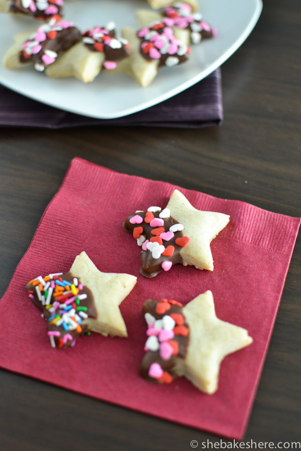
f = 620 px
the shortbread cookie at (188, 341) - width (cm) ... 5
